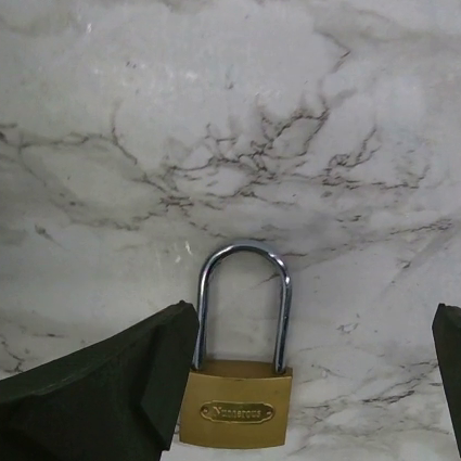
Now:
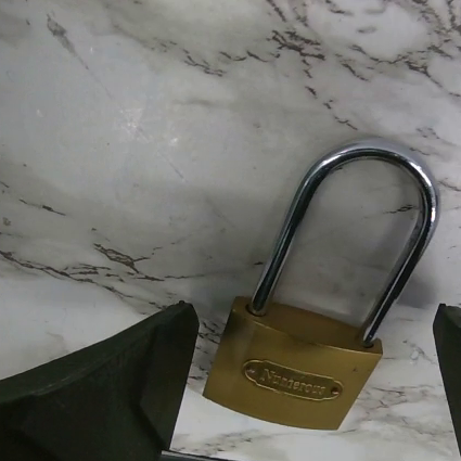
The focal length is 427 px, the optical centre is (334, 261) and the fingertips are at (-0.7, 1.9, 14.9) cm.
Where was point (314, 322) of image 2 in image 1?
[241, 366]
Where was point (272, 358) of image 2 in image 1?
[217, 397]
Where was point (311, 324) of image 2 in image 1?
[239, 368]
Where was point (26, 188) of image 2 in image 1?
[36, 325]
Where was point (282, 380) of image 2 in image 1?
[228, 412]
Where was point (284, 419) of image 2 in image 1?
[242, 444]
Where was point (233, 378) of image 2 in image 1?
[195, 420]
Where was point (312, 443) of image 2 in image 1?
out of view
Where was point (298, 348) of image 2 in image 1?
[232, 385]
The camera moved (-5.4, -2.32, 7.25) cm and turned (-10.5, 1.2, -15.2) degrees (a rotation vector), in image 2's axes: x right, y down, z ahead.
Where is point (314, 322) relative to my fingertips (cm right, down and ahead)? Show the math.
In image 1: (241, 366)
Lens distortion: small
With the camera's turn undone = (241, 366) rotated by (10.5, -1.2, 15.2) degrees = (220, 258)
Disparity in x = 220 − 314 = -94 px
Pixels from centre = 220 − 334 = -114 px
Depth = (focal length × move right − pixels from centre × move ahead) ÷ disparity = (427 × (-5.4) − (-114) × 7.25) ÷ (-94) = (-2305.8 − (-826.5)) ÷ (-94) = -1479.3 ÷ (-94) = 15.7 cm
Right of the camera = (x − centre x) × depth ÷ focal length = (314 − 334) × 15.7 ÷ 427 = -0.7 cm
Down from the camera = (y − centre y) × depth ÷ focal length = (322 − 261) × 15.7 ÷ 427 = 2.2 cm
From the fingertips = (right, down, depth) − fingertips = (-0.7, 2.2, 15.7) − (-0.7, 1.9, 14.9) = (0.0, 0.3, 0.8) cm
Would the fingertips close on that exact spot? yes
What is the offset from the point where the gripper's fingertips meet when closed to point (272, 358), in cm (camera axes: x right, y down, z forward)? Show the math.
In image 1: (217, 397)
Lens distortion: small
With the camera's turn undone = (217, 397) rotated by (10.5, -1.2, 15.2) degrees = (191, 281)
Disparity in x = 191 − 272 = -81 px
Pixels from centre = 191 − 334 = -143 px
Depth = (focal length × move right − pixels from centre × move ahead) ÷ disparity = (427 × (-5.4) − (-143) × 7.25) ÷ (-81) = (-2305.8 − (-1036.75)) ÷ (-81) = -1269.05 ÷ (-81) = 15.7 cm
Right of the camera = (x − centre x) × depth ÷ focal length = (272 − 334) × 15.7 ÷ 427 = -2.3 cm
Down from the camera = (y − centre y) × depth ÷ focal length = (358 − 261) × 15.7 ÷ 427 = 3.6 cm
From the fingertips = (right, down, depth) − fingertips = (-2.3, 3.6, 15.7) − (-0.7, 1.9, 14.9) = (-1.6, 1.7, 0.8) cm
Would the fingertips close on that exact spot? maybe
